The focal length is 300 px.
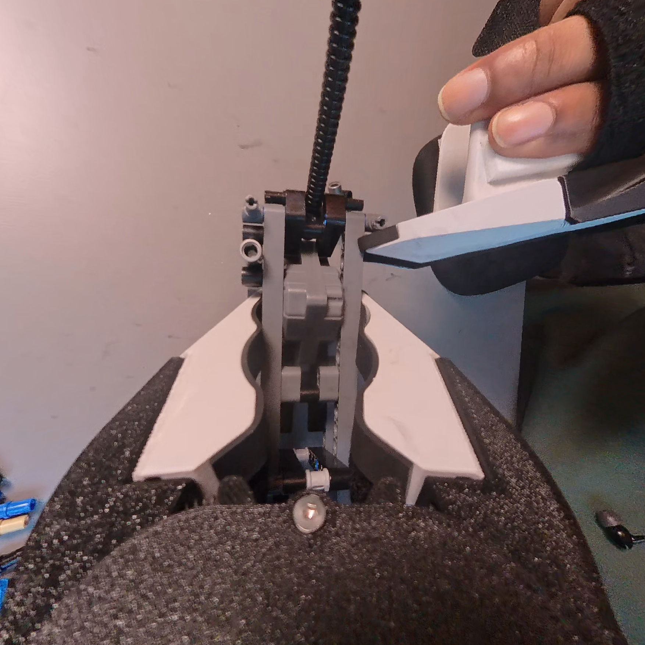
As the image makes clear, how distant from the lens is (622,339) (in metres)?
0.251

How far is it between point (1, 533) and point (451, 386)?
0.173 metres

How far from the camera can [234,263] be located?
159 millimetres

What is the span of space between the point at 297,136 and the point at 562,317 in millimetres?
294

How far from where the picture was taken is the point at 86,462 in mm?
63

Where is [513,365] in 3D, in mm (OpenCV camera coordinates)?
(172, 40, 271)

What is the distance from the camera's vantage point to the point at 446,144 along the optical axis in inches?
5.31

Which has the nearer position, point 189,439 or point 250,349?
point 189,439

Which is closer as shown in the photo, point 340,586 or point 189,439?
point 340,586

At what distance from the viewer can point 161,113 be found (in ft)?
0.476

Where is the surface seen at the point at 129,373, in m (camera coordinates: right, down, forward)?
(-0.090, 0.024, 0.135)

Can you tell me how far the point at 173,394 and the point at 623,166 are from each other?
14.8 cm

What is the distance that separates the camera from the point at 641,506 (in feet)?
0.667

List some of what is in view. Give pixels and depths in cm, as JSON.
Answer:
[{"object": "black fingerless glove", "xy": [635, 72], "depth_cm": 8.3}, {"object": "black ribbed flexible hose", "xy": [333, 88], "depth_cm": 8.7}, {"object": "pale bench", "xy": [79, 164], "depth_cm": 12.9}]

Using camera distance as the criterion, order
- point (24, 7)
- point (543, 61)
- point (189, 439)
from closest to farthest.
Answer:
point (189, 439), point (543, 61), point (24, 7)

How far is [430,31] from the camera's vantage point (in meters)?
0.234

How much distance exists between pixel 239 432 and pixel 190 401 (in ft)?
0.060

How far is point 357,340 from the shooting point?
0.402 feet
